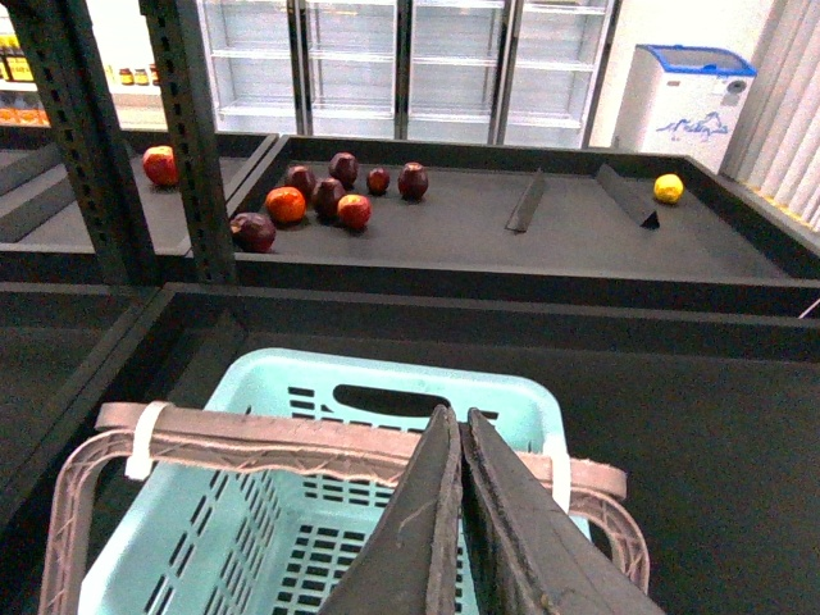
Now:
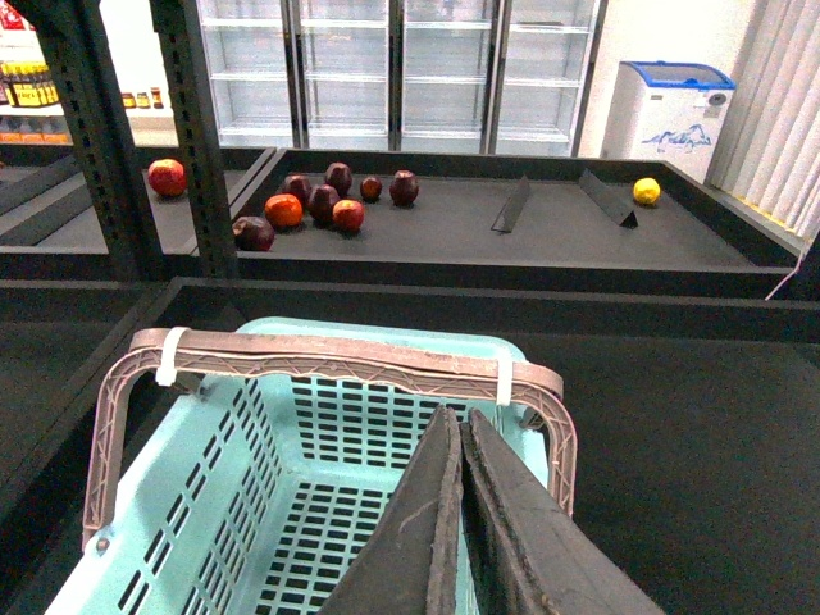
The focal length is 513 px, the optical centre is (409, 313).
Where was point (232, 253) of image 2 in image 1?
[229, 256]
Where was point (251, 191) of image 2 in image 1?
[252, 183]
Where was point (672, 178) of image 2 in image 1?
[695, 175]
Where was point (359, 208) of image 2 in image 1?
[365, 204]
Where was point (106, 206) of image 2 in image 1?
[92, 206]
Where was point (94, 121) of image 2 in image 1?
[76, 113]
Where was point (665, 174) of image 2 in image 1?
[688, 171]
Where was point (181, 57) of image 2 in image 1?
[171, 43]
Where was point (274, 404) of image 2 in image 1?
hidden
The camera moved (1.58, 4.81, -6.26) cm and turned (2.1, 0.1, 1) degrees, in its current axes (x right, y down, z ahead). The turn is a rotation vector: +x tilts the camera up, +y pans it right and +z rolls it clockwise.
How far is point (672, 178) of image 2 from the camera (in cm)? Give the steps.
Same point in image 1: (695, 175)
Lens distortion: small
Corrected for the turn = (695, 175) rotated by (-2.1, -0.1, -1) degrees = (689, 190)
Shift in x = 689 − 672 = 17 px
Pixels from centre = 689 − 409 = 280 px
Depth = (focal length × move right − pixels from centre × move ahead) ÷ shift = (513 × 1.58 − 280 × (-6.26)) ÷ 17 = (810.54 − (-1752.8)) ÷ 17 = 2563.34 ÷ 17 = 150.8 cm
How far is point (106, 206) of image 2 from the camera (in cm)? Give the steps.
Same point in image 1: (92, 206)
Lens distortion: small
Corrected for the turn = (92, 206) rotated by (-2.1, -0.1, -1) degrees = (91, 231)
Shift in y = 231 − 206 = 25 px
Pixels from centre = 231 − 313 = -82 px
Depth = (focal length × move down − pixels from centre × move ahead) ÷ shift = (513 × 4.81 − (-82) × (-6.26)) ÷ 25 = (2467.53 − 513.32) ÷ 25 = 1954.21 ÷ 25 = 78.2 cm
